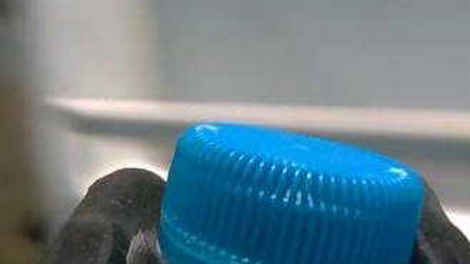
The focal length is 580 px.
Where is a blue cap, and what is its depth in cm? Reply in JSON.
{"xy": [289, 216], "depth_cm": 6.2}
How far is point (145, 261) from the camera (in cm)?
7.1
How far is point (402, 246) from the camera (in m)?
0.066
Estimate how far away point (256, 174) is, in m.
0.064
